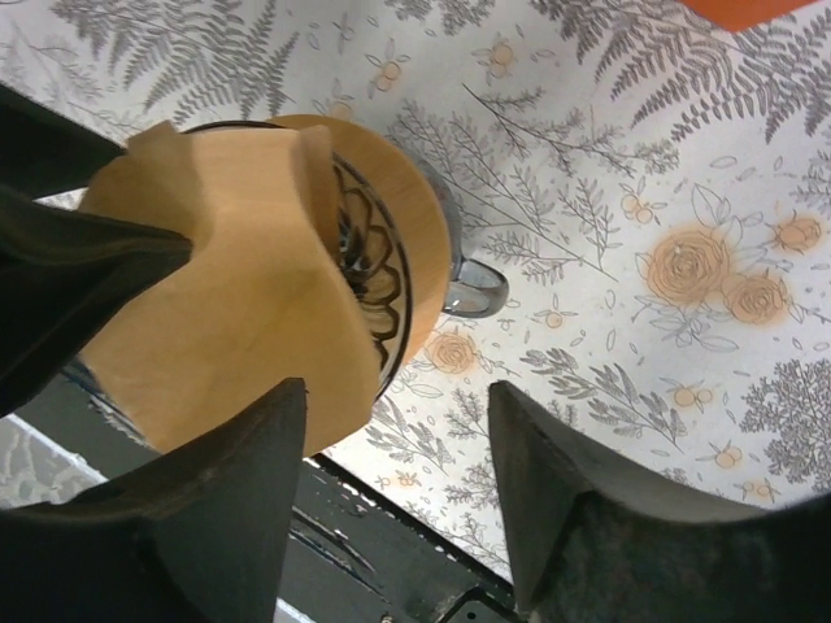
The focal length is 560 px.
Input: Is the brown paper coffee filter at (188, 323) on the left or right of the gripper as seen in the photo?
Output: Left.
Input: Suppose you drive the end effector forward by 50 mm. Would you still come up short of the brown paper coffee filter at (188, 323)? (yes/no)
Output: No.
